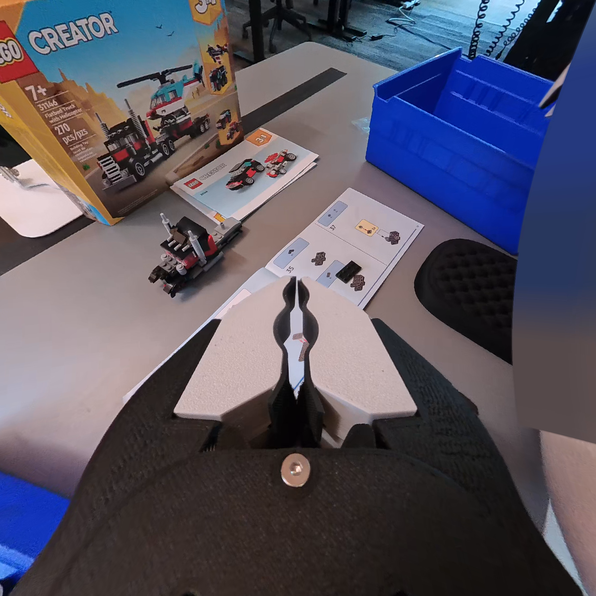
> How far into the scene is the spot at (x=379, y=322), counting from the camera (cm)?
9.4 centimetres
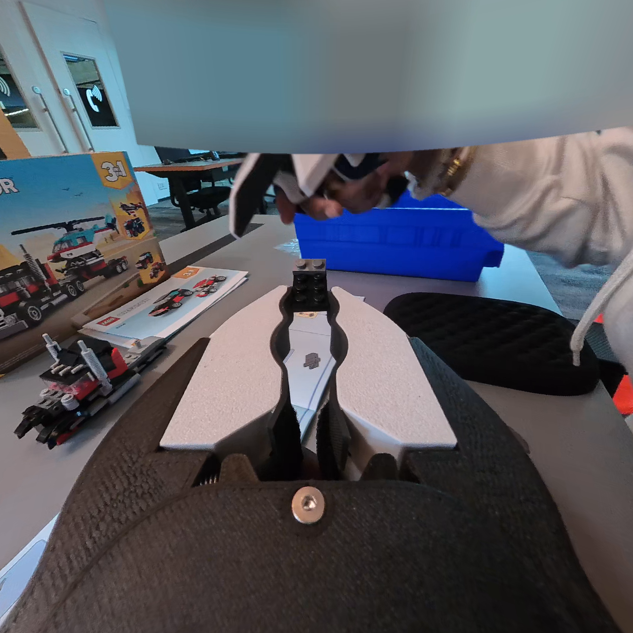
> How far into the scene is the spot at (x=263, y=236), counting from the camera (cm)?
64.8 centimetres
